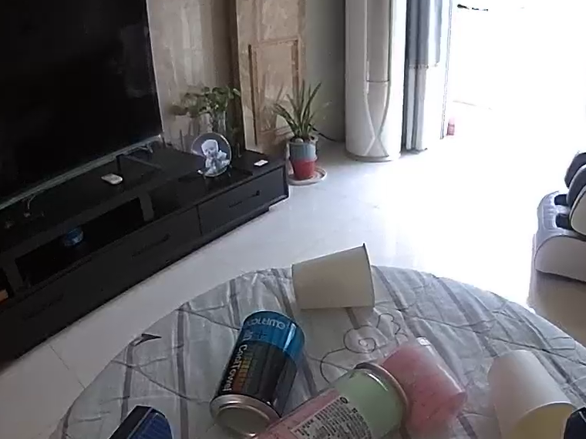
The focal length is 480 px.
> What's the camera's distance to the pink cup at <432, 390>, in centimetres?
Roughly 39.4 centimetres.
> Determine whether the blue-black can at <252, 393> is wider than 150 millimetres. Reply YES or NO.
NO
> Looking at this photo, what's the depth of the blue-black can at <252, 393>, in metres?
Maybe 0.374 metres.
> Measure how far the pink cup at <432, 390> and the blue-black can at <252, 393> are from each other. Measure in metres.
approx 0.151 metres
